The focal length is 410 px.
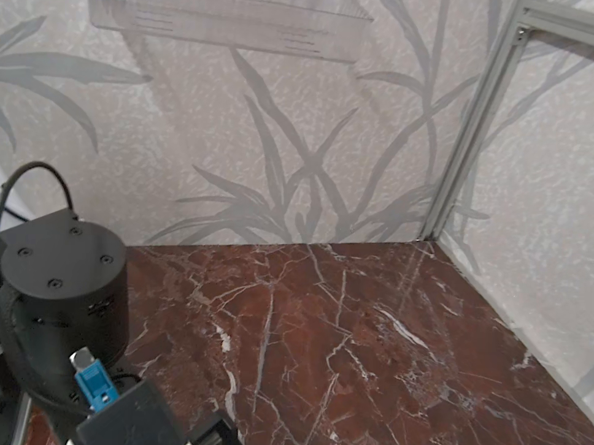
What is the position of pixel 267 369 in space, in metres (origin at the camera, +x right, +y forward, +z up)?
(-0.041, 0.537, -0.186)

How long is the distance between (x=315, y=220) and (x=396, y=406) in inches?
16.05

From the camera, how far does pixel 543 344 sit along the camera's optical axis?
0.69 meters

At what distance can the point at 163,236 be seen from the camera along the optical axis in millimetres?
783

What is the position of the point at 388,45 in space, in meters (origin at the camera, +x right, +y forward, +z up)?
(0.141, 0.725, 0.261)

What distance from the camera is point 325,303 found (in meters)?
0.67

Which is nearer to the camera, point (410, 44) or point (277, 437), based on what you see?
point (277, 437)

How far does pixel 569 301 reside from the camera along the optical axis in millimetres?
666

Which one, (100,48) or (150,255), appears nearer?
(100,48)

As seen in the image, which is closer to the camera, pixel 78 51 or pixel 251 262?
pixel 78 51

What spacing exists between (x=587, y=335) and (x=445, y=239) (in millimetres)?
313

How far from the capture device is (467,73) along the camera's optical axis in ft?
2.58

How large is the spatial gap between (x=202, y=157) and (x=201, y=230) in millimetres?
139

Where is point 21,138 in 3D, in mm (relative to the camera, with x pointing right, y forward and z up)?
(-441, 630, 124)

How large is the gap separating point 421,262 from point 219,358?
1.466ft

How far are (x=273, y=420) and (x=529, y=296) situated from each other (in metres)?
0.49

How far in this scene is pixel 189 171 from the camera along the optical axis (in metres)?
0.74

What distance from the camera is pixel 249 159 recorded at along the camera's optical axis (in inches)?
29.77

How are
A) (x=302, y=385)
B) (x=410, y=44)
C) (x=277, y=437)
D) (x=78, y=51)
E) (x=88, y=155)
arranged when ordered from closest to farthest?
(x=277, y=437) → (x=302, y=385) → (x=78, y=51) → (x=88, y=155) → (x=410, y=44)

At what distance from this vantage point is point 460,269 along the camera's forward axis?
830 mm

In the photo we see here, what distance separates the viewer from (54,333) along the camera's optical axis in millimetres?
185

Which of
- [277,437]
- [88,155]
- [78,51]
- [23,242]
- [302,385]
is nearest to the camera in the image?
[23,242]

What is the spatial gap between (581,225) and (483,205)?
185 millimetres
